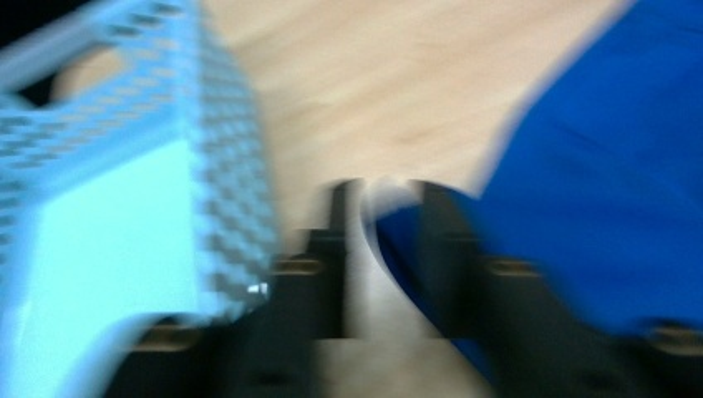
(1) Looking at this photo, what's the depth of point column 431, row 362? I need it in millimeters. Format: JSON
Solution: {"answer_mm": 154}
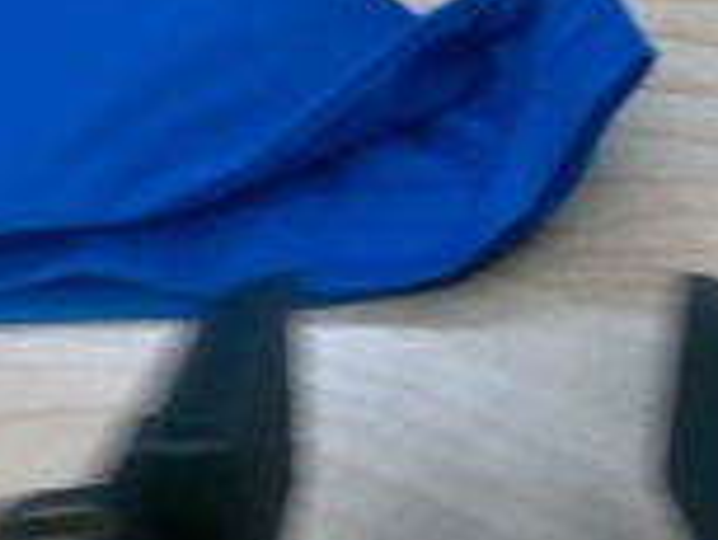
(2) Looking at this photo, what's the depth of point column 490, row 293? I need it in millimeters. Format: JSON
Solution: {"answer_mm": 138}
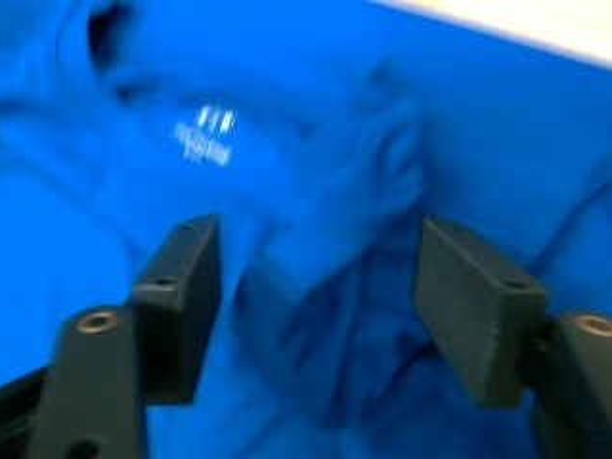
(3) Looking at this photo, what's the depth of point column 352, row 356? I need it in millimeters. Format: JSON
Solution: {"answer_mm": 105}
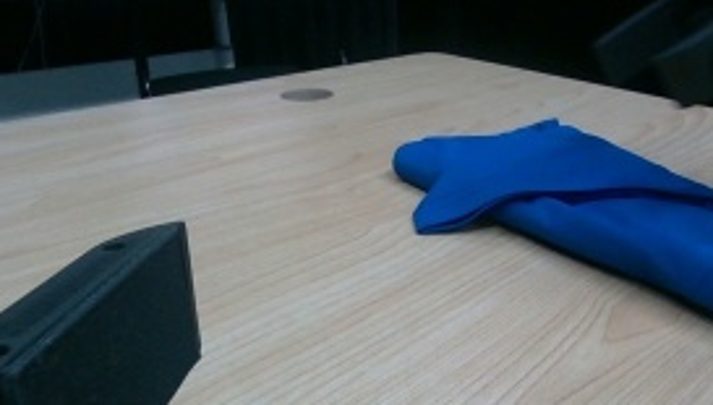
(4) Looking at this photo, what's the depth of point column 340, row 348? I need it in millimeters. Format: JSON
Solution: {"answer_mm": 209}
